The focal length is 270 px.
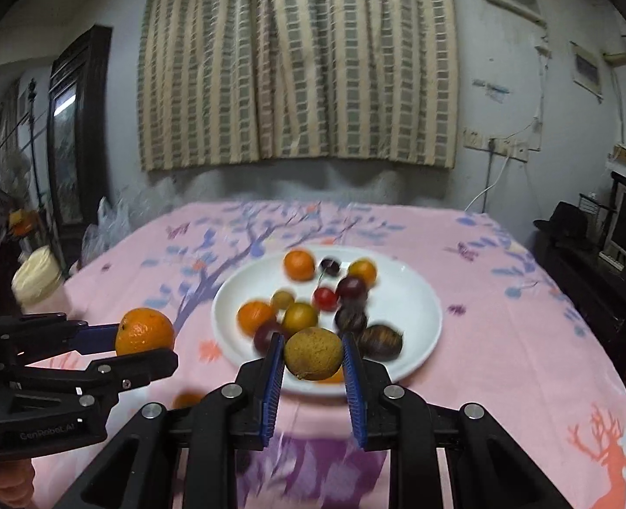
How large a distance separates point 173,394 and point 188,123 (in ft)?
3.959

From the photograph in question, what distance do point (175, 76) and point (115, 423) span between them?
131.4 cm

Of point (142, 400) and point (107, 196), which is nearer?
point (142, 400)

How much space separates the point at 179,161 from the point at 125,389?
1.233m

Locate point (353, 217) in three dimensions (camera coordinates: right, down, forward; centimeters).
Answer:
(9.1, -8.3, 60.1)

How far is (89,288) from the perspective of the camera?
13.87 inches

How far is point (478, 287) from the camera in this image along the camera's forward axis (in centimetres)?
34.6

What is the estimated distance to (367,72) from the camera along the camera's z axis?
816 millimetres

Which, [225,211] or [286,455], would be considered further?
[225,211]

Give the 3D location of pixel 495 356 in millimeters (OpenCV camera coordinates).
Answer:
(200, 107, 227)

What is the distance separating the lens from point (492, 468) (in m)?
0.037

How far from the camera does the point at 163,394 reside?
0.203 m

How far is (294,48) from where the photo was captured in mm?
785

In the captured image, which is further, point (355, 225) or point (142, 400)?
point (355, 225)

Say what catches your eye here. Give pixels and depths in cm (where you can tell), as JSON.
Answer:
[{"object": "yellow-brown round fruit", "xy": [313, 353], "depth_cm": 10.5}, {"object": "cream-lidded jar", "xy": [38, 281]}, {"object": "white plate", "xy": [417, 321], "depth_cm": 28.2}]

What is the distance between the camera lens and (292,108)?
0.914 m

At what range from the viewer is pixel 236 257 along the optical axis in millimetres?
447

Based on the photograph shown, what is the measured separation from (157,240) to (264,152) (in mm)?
595
